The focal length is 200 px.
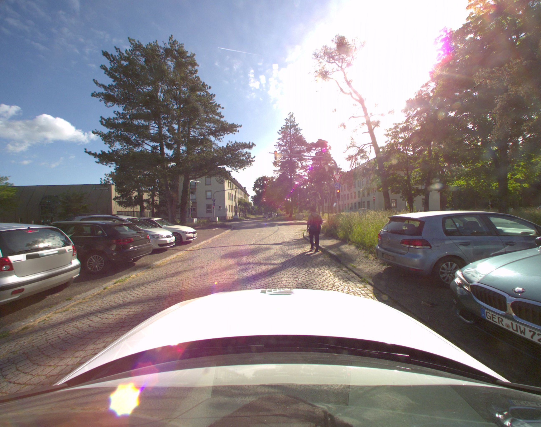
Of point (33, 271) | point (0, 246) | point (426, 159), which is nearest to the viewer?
point (0, 246)

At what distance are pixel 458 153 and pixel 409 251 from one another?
70.6 ft

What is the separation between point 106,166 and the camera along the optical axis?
17.6 metres

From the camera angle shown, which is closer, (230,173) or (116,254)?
(116,254)

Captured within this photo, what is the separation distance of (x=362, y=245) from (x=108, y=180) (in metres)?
27.7

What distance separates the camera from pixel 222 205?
170 ft

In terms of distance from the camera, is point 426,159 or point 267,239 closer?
point 267,239

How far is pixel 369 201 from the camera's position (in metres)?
58.8

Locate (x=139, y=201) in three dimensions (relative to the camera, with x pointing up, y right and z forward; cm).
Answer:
(208, -2763, 4143)

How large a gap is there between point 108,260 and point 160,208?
2030 inches

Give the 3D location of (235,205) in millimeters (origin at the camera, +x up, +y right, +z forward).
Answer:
(2231, -12963, 67748)

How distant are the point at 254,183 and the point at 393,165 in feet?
134

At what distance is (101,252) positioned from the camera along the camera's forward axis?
220 inches

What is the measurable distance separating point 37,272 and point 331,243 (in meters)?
8.80

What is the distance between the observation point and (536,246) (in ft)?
9.30

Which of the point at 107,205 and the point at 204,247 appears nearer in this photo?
the point at 204,247

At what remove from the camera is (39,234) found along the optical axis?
14.3ft

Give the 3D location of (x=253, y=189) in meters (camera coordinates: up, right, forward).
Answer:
(6.74, -6.36, 61.54)

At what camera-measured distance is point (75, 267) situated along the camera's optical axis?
13.8ft

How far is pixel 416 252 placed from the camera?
4039mm

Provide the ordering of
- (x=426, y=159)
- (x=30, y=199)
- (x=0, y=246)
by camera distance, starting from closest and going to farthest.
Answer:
(x=0, y=246) < (x=426, y=159) < (x=30, y=199)

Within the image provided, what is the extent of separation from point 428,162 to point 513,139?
1626cm

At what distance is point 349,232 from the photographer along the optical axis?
9.76 metres
